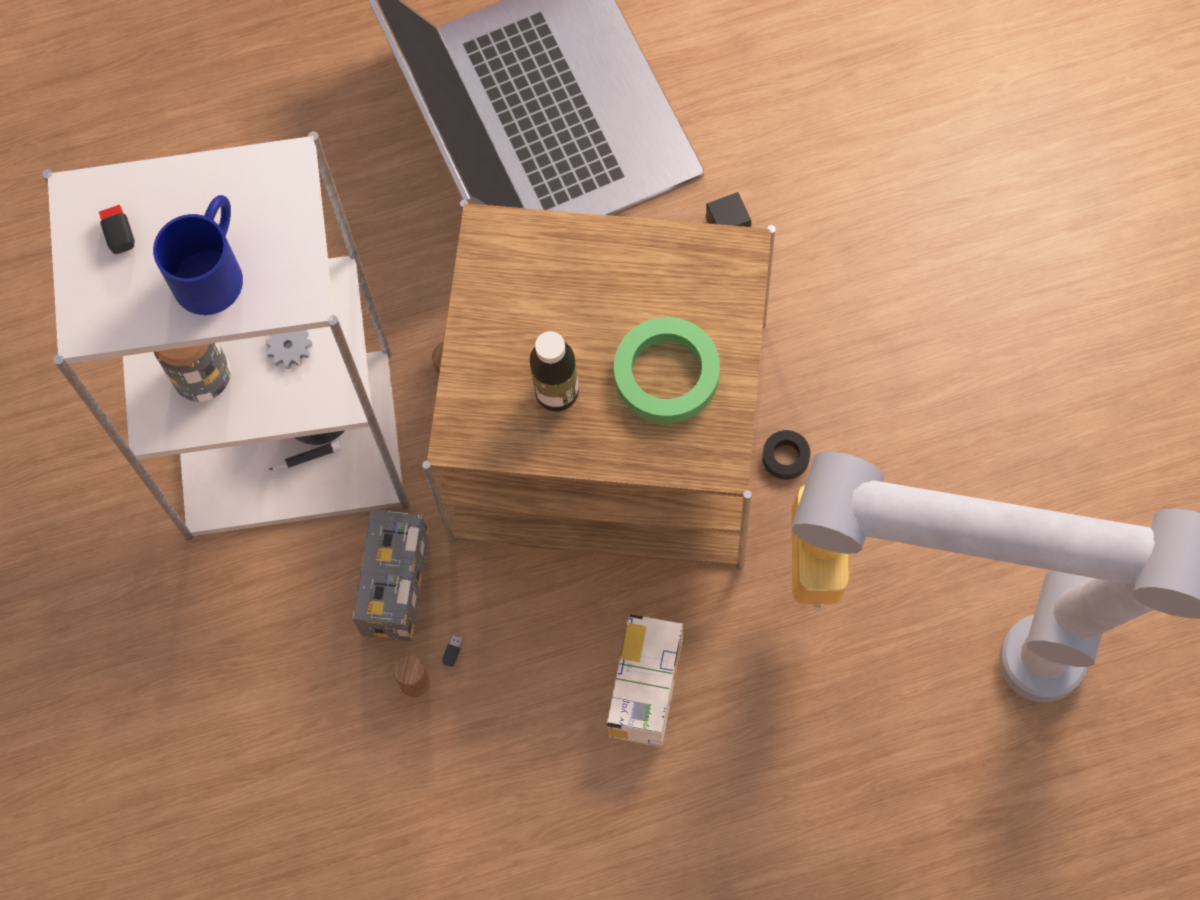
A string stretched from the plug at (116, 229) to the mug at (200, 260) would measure 0.09 metres.
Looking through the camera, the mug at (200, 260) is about 2.04 metres away.
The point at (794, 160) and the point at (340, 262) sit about 0.66 metres from each other.
